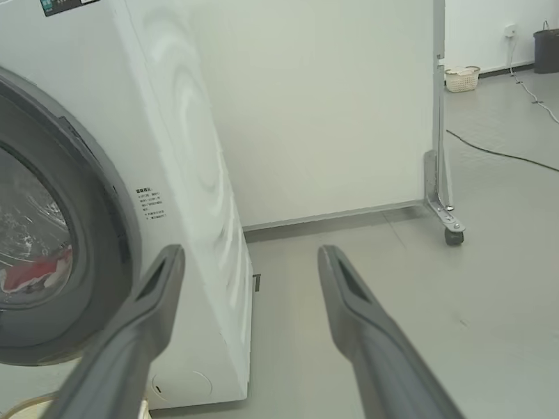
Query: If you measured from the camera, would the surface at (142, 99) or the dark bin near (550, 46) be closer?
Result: The surface at (142, 99).
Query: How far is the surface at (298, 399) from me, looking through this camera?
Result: 65.3 cm.
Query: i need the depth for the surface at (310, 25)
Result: 93.4 cm.
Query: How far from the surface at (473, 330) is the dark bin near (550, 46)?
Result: 275.5 cm.
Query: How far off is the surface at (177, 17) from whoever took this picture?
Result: 61.3 cm.
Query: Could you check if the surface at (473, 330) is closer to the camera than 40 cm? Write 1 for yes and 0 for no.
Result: 0
